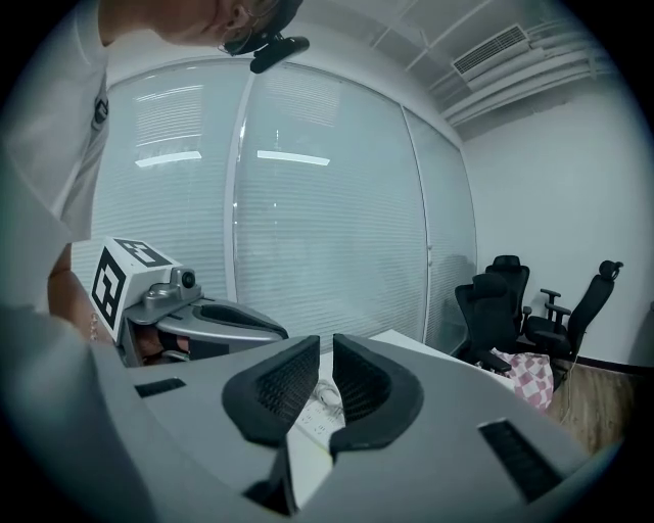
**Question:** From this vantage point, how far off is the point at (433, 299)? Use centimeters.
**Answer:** Along the camera's viewing axis, the point at (433, 299) is 96.8cm out.

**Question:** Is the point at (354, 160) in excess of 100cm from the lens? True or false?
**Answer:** false

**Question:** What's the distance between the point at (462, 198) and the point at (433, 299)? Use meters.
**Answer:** Going straight from the point at (462, 198) to the point at (433, 299) covers 1.119m.

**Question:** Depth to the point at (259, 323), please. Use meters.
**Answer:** The depth of the point at (259, 323) is 0.138m.

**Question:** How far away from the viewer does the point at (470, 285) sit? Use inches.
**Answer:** The distance from the camera to the point at (470, 285) is 36.0in.

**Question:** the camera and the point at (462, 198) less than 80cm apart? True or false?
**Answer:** false

